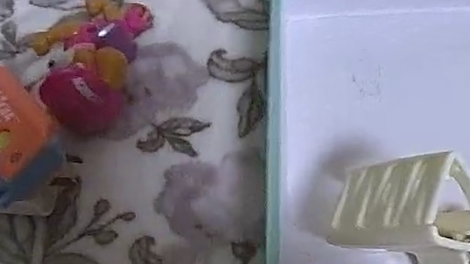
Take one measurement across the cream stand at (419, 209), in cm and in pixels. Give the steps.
Actual span ≈ 3.5 cm
Opposite edges: (399, 252), (447, 151)
Span in the image = √((447 - 399)² + (252 - 151)²) = 112 px
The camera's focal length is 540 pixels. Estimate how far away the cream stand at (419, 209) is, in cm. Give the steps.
Depth = focal length · actual span / span in the image = 540 · 3.5 / 112 = 16.9 cm
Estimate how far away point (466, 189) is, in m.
0.162
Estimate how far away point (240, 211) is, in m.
0.225
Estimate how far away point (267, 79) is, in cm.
25.5
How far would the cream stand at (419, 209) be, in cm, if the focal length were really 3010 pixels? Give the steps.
Depth = focal length · actual span / span in the image = 3010 · 3.5 / 112 = 94.1 cm
